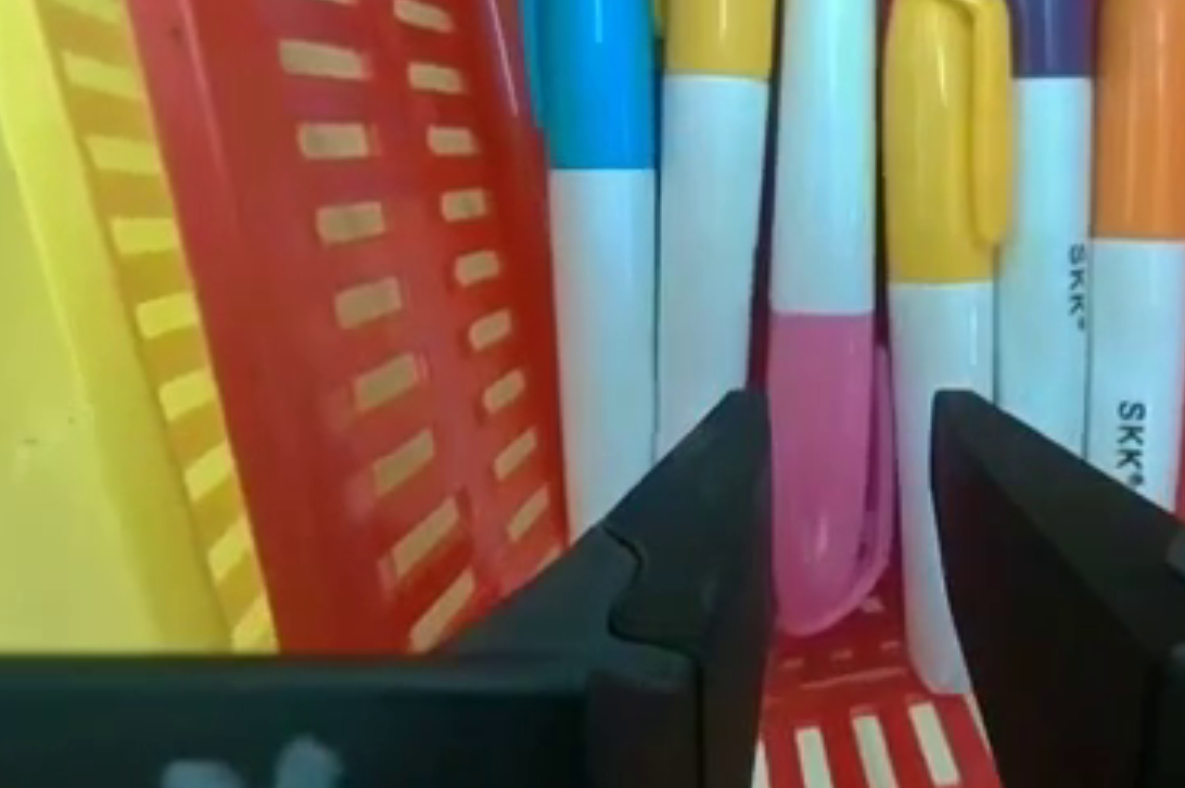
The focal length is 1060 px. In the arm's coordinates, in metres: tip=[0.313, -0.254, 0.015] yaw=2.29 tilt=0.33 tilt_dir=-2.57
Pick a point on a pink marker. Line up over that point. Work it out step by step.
Pink marker: at (825, 239)
Going straight down, the gripper lands at: (837, 403)
Error right in the picture ~ -0.001 m
Error up in the picture ~ 0.018 m
Picture right, in the arm's axes = (cos(yaw), sin(yaw)) = (cos(2.29), sin(2.29)) = (-0.659, 0.752)
Picture up, in the arm's axes = (-sin(yaw), cos(yaw)) = (-0.752, -0.659)
Move = error right * picture right + error up * picture up = -0.001 * (-0.659, 0.752) + 0.018 * (-0.752, -0.659) = (-0.013, -0.013) m
Goal = tip + move = (0.313, -0.254) + (-0.013, -0.013) = (0.300, -0.267) m
Distance to move = sqrt((-0.013)**2 + (-0.013)**2) = 0.018 m
Lined up already (within 0.02 m)? 0.018 < 0.02, so yes
